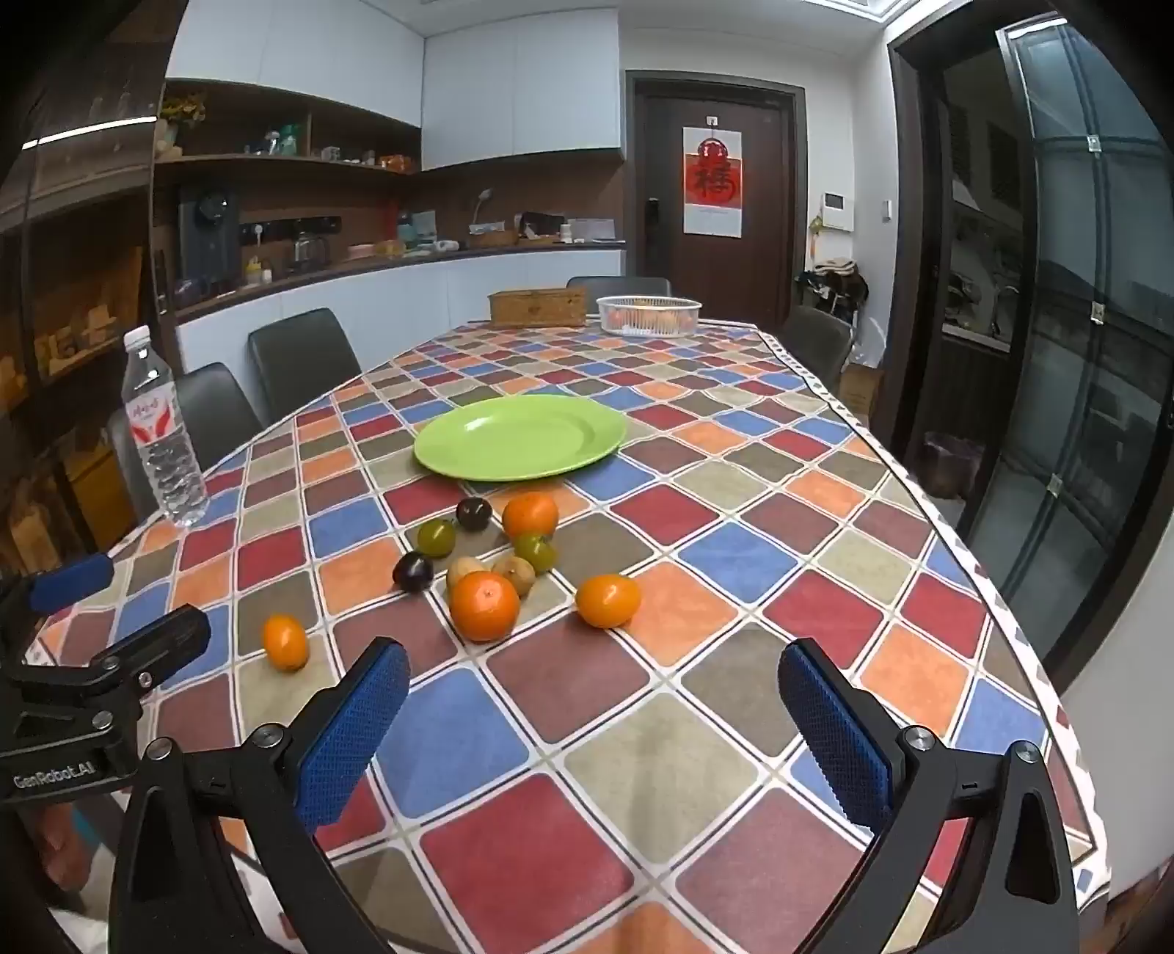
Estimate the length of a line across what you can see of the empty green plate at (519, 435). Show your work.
True span ~ 21.7 cm
Opposite edges: (414, 443), (627, 433)
Apparent span = sqrt((627 - 414)**2 + (443 - 433)**2) = 213 px
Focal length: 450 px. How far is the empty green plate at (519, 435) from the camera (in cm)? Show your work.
Distance = focal length * true span / apparent span = 450 * 21.7 / 213 = 45.8 cm
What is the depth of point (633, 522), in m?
0.346
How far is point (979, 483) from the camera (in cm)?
109.1
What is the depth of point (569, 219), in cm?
201.1
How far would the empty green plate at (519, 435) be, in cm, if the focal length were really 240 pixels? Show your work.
Distance = focal length * true span / apparent span = 240 * 21.7 / 213 = 24.5 cm
